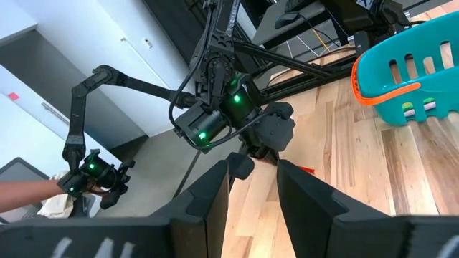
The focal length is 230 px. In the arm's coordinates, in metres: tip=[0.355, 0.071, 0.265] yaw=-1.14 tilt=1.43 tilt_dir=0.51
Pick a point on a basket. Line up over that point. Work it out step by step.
Basket: at (413, 99)
Where the gripper would land: below the picture
Offset right in the picture ≈ 0.188 m
Offset up in the picture ≈ 0.242 m
Picture right, in the arm's axes = (cos(yaw), sin(yaw)) = (cos(-1.14), sin(-1.14)) = (0.418, -0.909)
Picture up, in the arm's axes = (-sin(yaw), cos(yaw)) = (0.909, 0.418)
Move = offset right × picture right + offset up × picture up = 0.188 × (0.418, -0.909) + 0.242 × (0.909, 0.418) = (0.299, -0.070) m
Target = tip + move = (0.355, 0.071) + (0.299, -0.070) = (0.654, 0.001) m
Distance to move = √(0.299² + (-0.070)²) = 0.307 m
Lined up already (within 0.02 m)? 0.307 ≥ 0.02, so no
